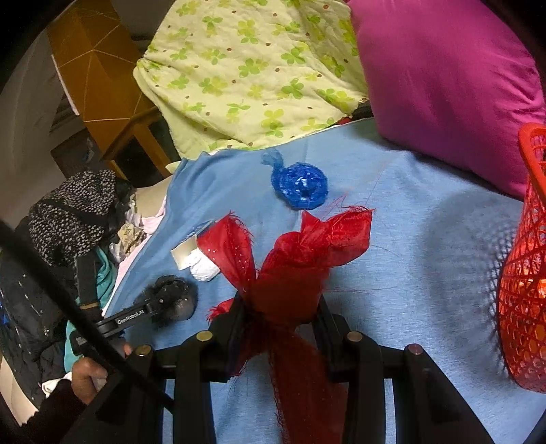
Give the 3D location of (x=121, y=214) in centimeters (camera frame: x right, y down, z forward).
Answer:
(-67.5, -11.3, 72.4)

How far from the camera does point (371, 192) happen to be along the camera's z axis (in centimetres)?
26.9

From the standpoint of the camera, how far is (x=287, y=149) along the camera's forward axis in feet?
1.856

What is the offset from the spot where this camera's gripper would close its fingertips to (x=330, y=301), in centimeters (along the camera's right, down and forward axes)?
(5.2, 2.3, 6.7)

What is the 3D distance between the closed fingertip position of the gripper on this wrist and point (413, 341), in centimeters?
12.3

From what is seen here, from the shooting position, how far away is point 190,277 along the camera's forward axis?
334 millimetres

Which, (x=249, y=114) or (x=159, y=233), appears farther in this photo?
(x=249, y=114)

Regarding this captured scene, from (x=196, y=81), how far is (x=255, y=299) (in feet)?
3.455

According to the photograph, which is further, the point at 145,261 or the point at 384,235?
the point at 145,261

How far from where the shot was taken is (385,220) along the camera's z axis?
23.2 centimetres

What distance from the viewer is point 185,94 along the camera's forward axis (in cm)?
73.7

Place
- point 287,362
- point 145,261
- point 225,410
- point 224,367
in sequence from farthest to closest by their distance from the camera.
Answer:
1. point 145,261
2. point 225,410
3. point 287,362
4. point 224,367

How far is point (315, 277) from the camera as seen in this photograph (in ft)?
0.322

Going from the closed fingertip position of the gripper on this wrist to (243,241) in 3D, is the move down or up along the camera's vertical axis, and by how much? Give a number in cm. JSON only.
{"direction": "up", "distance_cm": 3.6}

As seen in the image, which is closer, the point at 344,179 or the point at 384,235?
the point at 384,235

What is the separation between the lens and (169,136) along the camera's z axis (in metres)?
0.935

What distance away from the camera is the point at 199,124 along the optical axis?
0.858 m

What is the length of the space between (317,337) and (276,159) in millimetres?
269

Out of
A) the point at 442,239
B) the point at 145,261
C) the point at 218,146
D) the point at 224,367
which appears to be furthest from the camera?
the point at 218,146

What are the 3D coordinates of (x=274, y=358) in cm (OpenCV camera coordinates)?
(-0.1, 5.9, 9.3)

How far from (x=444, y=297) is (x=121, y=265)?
0.851 meters

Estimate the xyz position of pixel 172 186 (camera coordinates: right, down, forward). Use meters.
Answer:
(-0.351, -0.182, 0.629)

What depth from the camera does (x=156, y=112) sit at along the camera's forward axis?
833 mm

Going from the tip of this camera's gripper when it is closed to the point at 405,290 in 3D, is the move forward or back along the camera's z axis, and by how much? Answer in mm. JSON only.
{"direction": "forward", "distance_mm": 39}

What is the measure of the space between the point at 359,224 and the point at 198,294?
0.874ft

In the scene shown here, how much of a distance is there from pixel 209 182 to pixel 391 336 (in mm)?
609

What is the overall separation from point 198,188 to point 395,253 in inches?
22.69
